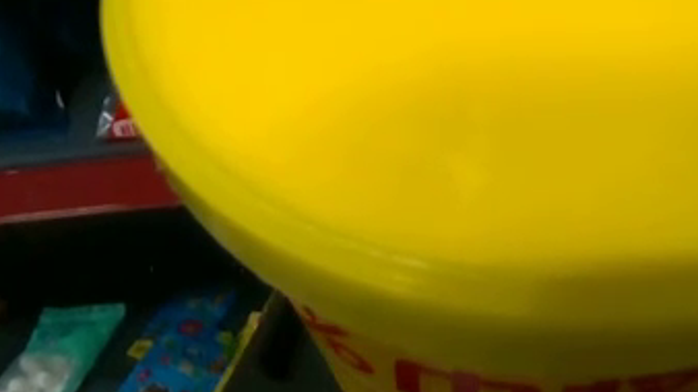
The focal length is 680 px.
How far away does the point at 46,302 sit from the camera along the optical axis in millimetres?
1110

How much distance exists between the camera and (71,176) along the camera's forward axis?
56.3cm

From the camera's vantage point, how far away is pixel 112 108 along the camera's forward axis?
1.905 feet

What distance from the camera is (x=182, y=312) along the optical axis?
0.97 meters

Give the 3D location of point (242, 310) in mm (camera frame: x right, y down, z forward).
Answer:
(-138, 158, 949)

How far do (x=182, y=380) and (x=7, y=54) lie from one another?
44.5 cm

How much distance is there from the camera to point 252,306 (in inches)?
37.27

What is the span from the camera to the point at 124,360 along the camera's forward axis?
3.193 feet

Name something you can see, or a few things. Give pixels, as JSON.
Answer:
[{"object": "held can", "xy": [581, 131]}]

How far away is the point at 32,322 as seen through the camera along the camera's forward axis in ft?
3.61

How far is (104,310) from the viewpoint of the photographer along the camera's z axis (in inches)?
40.95

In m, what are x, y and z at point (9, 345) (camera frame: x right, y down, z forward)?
(-0.492, 0.223, 1.088)
